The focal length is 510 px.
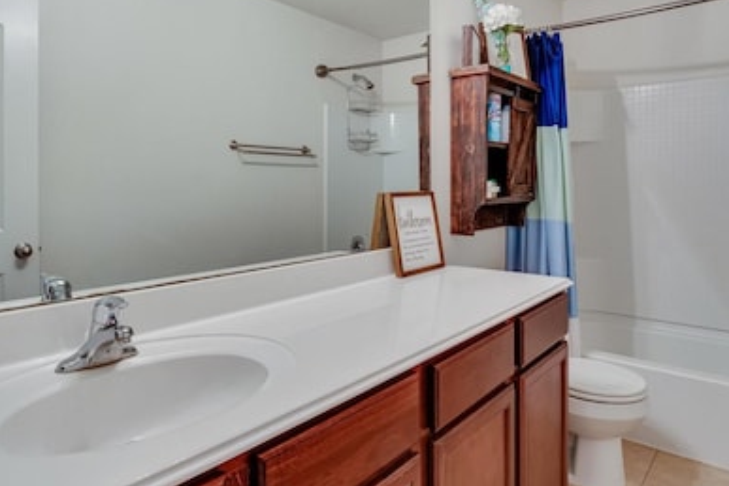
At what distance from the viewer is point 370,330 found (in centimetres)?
119

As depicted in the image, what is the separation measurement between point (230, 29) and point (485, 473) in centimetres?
129

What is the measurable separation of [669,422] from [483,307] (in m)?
1.52

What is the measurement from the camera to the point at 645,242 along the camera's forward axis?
297 cm

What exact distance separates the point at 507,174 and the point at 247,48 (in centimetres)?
130

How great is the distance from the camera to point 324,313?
4.40 ft

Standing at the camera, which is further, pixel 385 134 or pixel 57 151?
pixel 385 134

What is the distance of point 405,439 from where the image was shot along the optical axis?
1049mm

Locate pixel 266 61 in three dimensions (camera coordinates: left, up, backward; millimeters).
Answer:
(272, 508, -1369)

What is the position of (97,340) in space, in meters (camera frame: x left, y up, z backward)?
(0.49, -0.17, -0.95)

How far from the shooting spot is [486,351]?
129 centimetres

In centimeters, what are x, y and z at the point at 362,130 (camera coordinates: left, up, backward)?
(1, 38, -167)

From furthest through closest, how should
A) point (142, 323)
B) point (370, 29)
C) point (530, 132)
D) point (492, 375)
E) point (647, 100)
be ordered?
1. point (647, 100)
2. point (530, 132)
3. point (370, 29)
4. point (492, 375)
5. point (142, 323)

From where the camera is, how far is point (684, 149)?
2808mm

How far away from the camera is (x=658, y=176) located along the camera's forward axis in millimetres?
2897

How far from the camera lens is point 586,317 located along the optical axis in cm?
312

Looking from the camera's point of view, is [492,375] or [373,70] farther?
[373,70]

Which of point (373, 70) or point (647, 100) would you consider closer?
point (373, 70)

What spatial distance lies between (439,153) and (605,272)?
1684mm

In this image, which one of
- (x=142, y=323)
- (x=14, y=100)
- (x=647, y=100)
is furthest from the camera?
(x=647, y=100)

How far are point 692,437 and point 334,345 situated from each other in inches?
78.4

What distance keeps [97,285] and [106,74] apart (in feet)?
1.48

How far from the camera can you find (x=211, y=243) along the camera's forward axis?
50.6 inches
